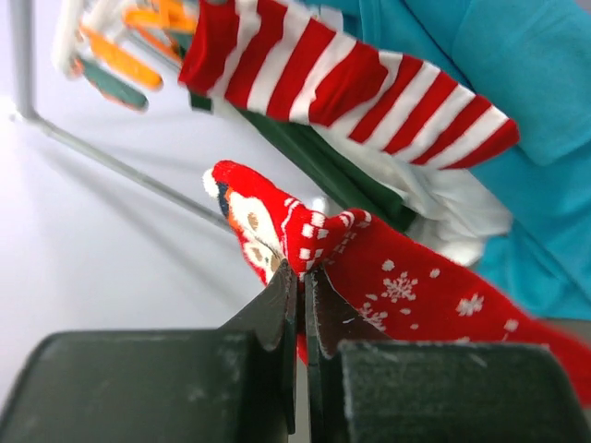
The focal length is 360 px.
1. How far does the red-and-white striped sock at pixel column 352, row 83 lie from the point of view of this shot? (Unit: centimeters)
~23.1 centimetres.
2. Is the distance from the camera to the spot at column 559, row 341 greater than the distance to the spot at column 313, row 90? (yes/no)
No.
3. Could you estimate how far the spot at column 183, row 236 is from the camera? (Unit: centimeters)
~71.3 centimetres.
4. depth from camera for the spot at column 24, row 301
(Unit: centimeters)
~55.2 centimetres.
